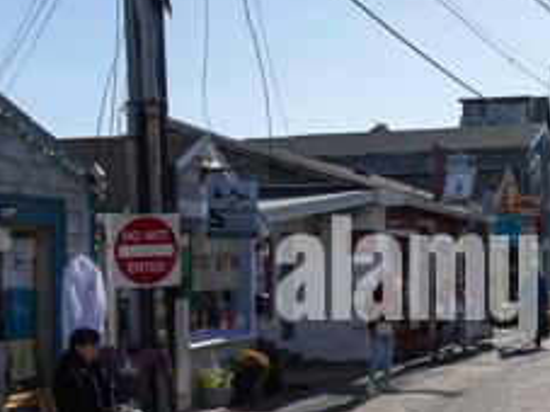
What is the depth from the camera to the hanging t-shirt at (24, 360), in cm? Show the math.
Edge pixels: (21, 339), (23, 381)
Real size across the view ≈ 36.3 cm
Size in the image = √((23 - 21)² + (381 - 339)²) = 42 px
Focal length ≈ 1220 px
Depth = focal length × real size / size in the image = 1220 × 36.3 / 42 = 1054.4 cm
